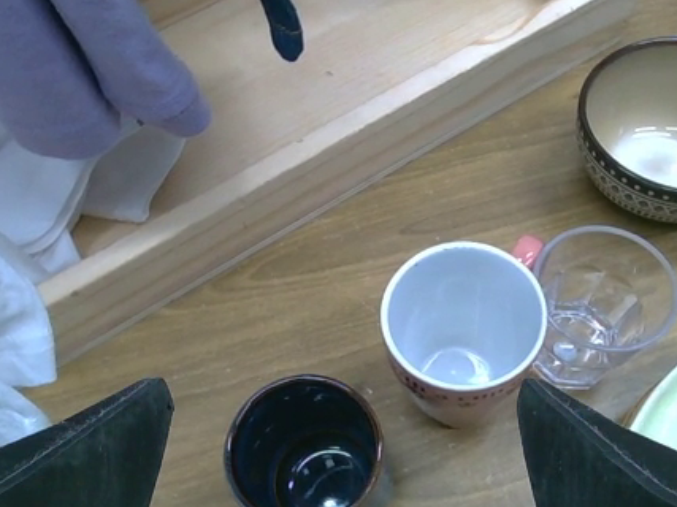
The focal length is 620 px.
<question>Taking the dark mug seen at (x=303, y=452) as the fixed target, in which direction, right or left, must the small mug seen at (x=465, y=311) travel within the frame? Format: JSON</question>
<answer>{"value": "left"}</answer>
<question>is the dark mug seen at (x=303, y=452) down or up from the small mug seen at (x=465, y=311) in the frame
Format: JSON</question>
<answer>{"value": "down"}</answer>
